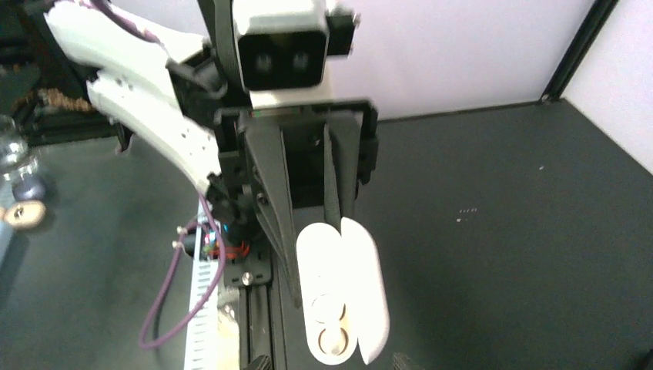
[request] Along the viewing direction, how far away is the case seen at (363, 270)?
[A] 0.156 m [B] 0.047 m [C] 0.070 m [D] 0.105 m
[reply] [A]
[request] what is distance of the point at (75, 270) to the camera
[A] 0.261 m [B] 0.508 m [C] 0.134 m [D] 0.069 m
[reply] [B]
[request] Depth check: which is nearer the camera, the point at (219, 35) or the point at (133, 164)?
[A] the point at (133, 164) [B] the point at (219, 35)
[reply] [B]
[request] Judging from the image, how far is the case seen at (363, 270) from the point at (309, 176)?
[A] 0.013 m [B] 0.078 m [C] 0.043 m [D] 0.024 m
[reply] [B]
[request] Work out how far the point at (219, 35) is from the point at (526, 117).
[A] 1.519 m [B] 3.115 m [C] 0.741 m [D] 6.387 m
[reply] [C]
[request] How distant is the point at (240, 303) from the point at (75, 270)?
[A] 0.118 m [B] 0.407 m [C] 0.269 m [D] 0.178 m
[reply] [C]
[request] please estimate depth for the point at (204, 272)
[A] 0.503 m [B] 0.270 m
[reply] [A]
